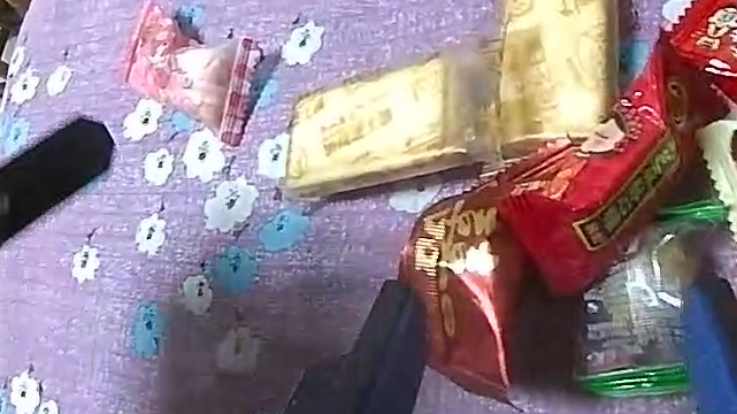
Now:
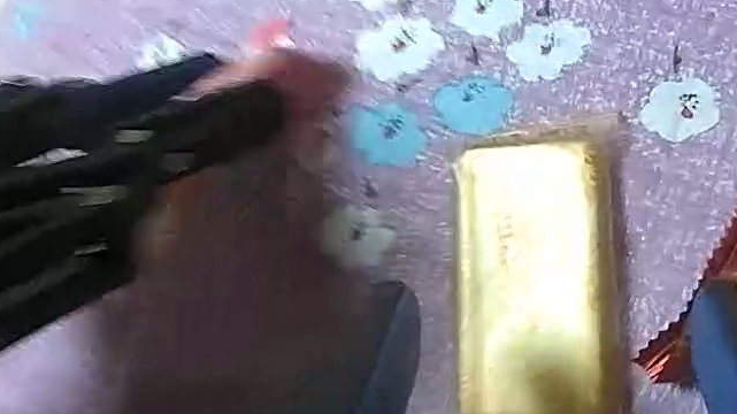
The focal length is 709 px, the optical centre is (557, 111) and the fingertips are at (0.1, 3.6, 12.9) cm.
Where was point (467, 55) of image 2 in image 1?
[273, 195]
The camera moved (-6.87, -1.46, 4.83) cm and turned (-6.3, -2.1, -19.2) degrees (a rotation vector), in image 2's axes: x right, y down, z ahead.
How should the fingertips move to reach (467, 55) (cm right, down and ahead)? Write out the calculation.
Same point in image 1: (273, 195)
Lens distortion: too large to triangulate
Depth ≈ 19.7 cm
Right of the camera = (x - centre x) × depth / focal length = (467 - 557) × 19.7 / 709 = -2.5 cm
Down from the camera = (y - centre y) × depth / focal length = (55 - 111) × 19.7 / 709 = -1.6 cm
From the fingertips = (right, down, depth) - fingertips = (-2.5, -1.6, 19.7) - (0.1, 3.6, 12.9) = (-2.6, -5.2, 6.8) cm
Between the fingers? no
